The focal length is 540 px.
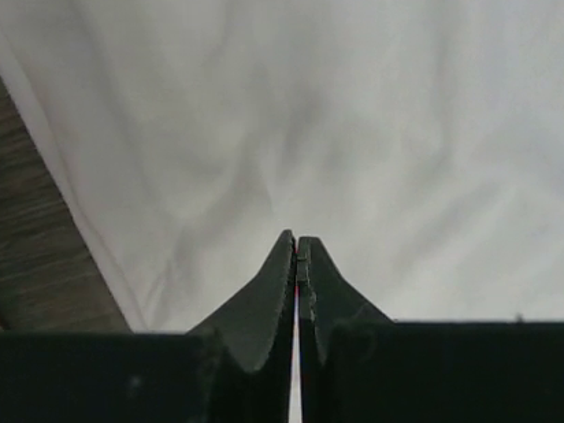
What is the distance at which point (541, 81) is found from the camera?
0.154 meters

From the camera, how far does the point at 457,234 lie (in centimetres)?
17.8

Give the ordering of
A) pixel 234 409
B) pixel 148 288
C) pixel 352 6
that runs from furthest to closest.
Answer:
1. pixel 148 288
2. pixel 352 6
3. pixel 234 409

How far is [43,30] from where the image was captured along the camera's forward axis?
0.152 m

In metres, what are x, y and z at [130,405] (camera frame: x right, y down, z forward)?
(-0.009, 0.011, 0.032)

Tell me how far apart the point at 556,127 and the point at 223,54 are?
0.104 metres

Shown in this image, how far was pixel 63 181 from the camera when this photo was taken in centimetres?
17.5

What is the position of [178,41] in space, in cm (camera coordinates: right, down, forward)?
(-2.9, -4.8, 15.2)

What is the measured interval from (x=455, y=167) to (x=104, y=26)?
0.113 metres

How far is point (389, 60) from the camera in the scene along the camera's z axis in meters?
0.153

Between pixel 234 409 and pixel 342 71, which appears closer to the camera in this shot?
pixel 234 409

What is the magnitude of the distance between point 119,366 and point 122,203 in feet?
0.486

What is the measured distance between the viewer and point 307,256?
126 mm

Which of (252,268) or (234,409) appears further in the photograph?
(252,268)

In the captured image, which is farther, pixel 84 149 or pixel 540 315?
pixel 540 315

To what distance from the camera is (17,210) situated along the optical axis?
18.1 centimetres

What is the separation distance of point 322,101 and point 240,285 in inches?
2.78

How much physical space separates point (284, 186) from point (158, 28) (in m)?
0.060

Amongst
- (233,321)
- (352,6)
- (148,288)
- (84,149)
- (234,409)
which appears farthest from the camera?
(148,288)

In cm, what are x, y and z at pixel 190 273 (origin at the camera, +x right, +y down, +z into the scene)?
(-3.1, 2.1, 18.8)

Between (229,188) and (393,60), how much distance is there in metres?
0.064

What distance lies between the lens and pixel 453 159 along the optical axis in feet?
0.546

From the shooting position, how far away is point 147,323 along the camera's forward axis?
19.8cm
